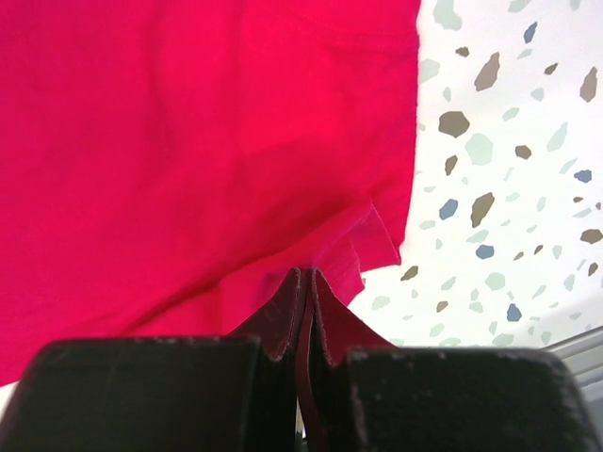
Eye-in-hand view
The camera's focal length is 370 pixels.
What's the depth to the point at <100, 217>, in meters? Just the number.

0.212

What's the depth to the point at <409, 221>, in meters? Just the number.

0.254

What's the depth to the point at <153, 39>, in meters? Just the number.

0.181

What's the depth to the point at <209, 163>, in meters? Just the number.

0.212

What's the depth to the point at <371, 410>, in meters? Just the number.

0.030

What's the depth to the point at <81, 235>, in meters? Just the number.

0.214

